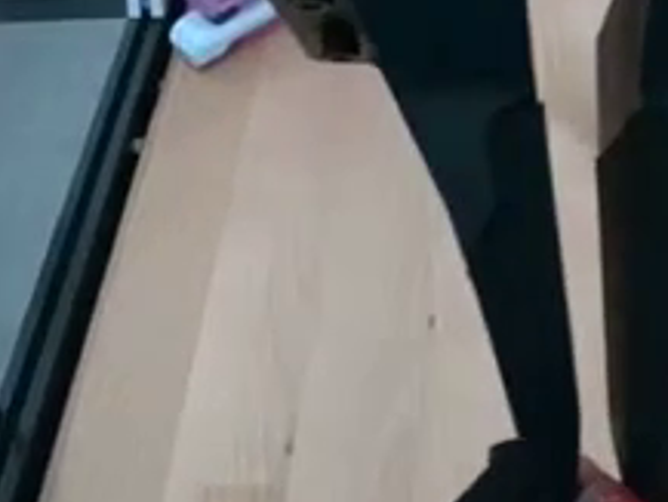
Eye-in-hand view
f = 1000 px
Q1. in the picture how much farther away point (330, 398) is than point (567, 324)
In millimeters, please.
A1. Point (330, 398) is farther by 285 mm.

